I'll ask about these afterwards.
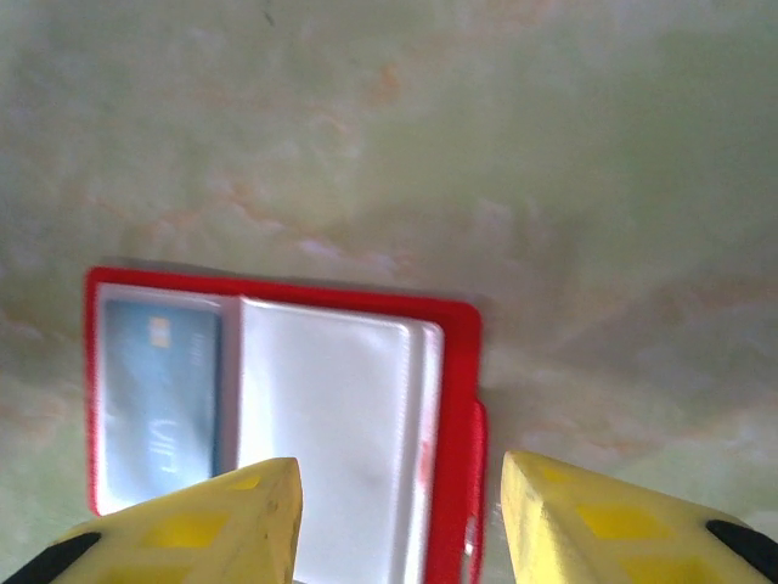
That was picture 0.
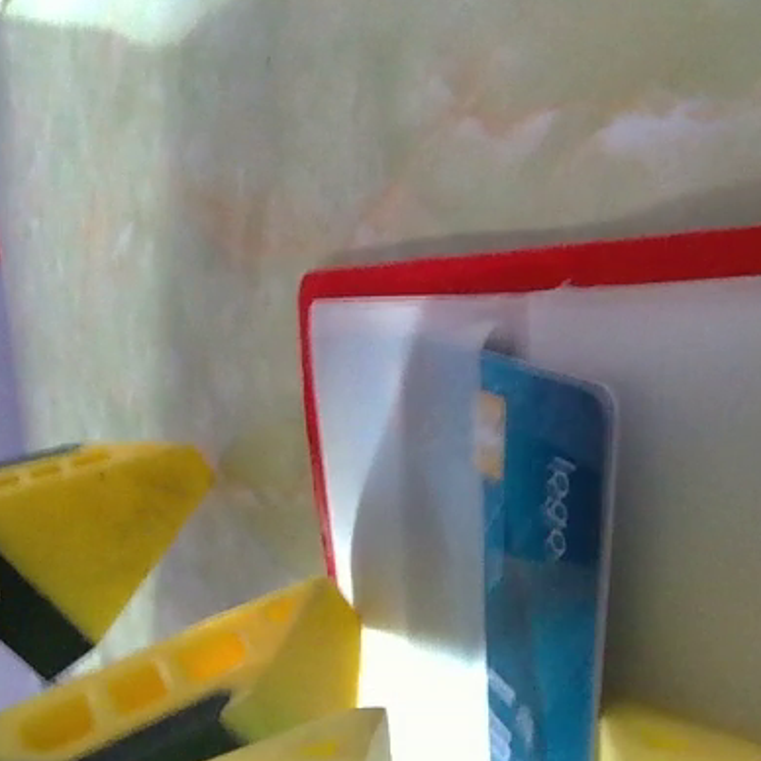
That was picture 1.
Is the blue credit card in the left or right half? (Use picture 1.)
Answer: right
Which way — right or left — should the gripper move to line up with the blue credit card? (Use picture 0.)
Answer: left
